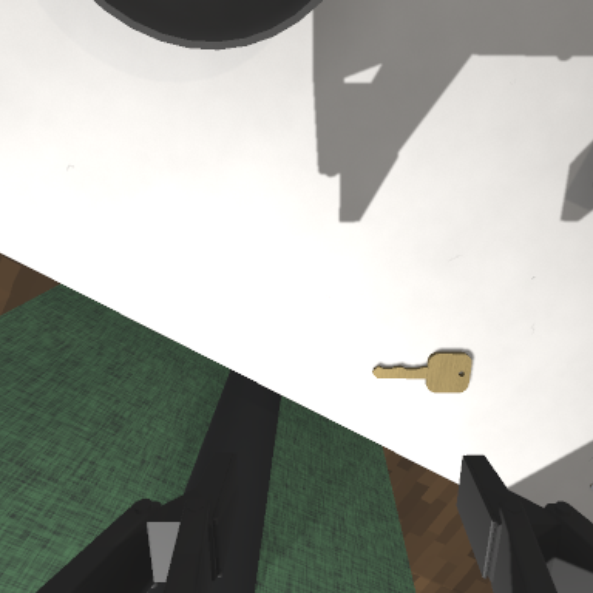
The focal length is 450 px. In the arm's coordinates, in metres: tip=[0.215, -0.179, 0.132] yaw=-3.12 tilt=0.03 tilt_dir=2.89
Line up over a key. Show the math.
Key: pixel (436, 372)
Where the gripper would land: (335, 345)
Offset right in the picture: about 0.063 m
Offset up in the picture: about -0.016 m
Picture right, in the arm's axes = (cos(yaw), sin(yaw)) = (cos(-3.12), sin(-3.12)) = (-1.000, -0.022)
Picture up, in the arm's axes = (-sin(yaw), cos(yaw)) = (0.022, -1.000)
Move = offset right * picture right + offset up * picture up = 0.063 * (-1.000, -0.022) + (-0.016) * (0.022, -1.000) = (-0.063, 0.015) m
Target = tip + move = (0.215, -0.179) + (-0.063, 0.015) = (0.152, -0.164) m
Distance to move = sqrt((-0.063)^2 + 0.015^2) = 0.065 m
Lined up before the move (within 0.02 m)? 0.065 >= 0.02, so no
